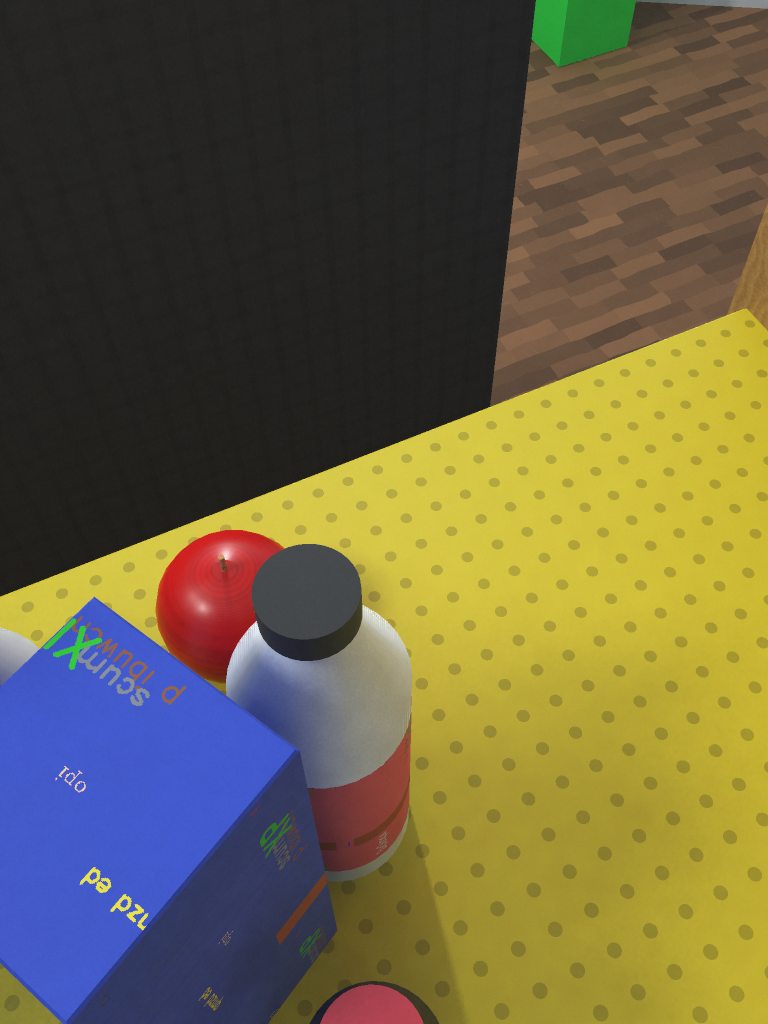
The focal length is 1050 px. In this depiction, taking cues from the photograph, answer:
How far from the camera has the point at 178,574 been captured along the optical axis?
1.433 ft

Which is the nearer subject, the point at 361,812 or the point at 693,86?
the point at 361,812

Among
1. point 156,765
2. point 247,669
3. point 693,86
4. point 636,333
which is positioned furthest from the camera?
point 693,86

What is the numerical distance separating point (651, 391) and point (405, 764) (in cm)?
28.5

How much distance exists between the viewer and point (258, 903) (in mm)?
294

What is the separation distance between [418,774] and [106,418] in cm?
49.8

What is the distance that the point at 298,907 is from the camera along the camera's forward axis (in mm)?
336

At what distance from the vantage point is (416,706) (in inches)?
18.24

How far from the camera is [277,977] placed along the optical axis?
14.33 inches

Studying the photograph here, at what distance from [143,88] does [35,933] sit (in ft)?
1.782

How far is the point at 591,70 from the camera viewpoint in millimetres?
2195

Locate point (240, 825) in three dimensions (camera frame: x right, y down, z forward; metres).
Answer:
(-0.034, 0.073, 0.245)

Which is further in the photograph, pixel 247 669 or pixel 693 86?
pixel 693 86

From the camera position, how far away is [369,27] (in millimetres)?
675

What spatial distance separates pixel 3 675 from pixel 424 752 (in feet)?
0.682

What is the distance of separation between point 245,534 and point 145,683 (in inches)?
7.51

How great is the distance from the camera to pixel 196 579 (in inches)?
16.98

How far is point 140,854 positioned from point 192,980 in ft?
0.202

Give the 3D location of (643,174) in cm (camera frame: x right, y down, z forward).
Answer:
(49.7, -64.6, 200.6)

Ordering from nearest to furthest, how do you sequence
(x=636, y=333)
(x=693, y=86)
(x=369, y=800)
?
(x=369, y=800), (x=636, y=333), (x=693, y=86)

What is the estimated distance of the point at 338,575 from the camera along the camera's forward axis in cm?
28.8

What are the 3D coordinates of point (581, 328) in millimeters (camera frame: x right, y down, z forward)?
(336, -312, 1782)

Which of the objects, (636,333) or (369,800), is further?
(636,333)
